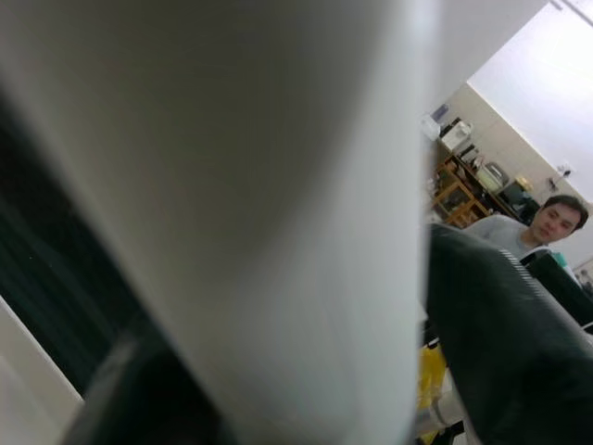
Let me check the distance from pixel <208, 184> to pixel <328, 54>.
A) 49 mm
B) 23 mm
B
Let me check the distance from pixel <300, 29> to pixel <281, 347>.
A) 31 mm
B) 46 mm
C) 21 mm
B
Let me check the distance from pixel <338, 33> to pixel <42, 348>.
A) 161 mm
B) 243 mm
B
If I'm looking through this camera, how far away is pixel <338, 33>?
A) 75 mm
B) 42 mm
B
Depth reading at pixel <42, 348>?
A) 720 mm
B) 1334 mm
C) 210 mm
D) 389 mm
C
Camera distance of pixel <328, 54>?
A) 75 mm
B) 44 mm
B
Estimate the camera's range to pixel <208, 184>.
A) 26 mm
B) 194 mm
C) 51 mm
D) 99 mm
C
